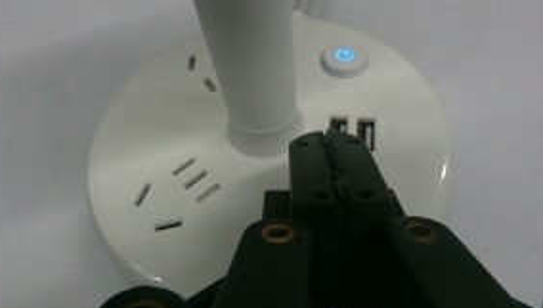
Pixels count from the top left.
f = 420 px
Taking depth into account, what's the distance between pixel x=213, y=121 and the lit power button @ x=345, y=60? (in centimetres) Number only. 5.0
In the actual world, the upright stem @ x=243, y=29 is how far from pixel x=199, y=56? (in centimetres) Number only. 7.9
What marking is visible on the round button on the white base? A glowing blue power symbol.
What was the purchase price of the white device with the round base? Cannot be determined from the photo.
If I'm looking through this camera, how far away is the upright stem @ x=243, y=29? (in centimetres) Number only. 8.0
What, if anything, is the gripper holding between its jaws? The gripper does not appear to be holding anything, as its jaws are closed together.
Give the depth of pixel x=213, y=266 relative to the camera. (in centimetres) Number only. 10.8
